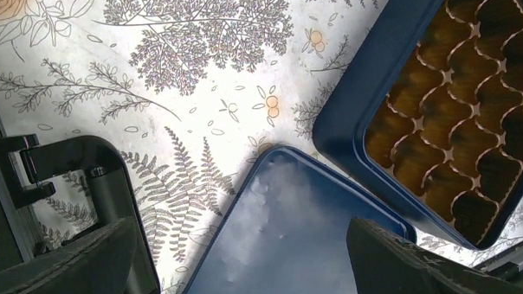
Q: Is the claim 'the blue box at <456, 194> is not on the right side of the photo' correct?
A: No.
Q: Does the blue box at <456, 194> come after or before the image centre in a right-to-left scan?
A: Before.
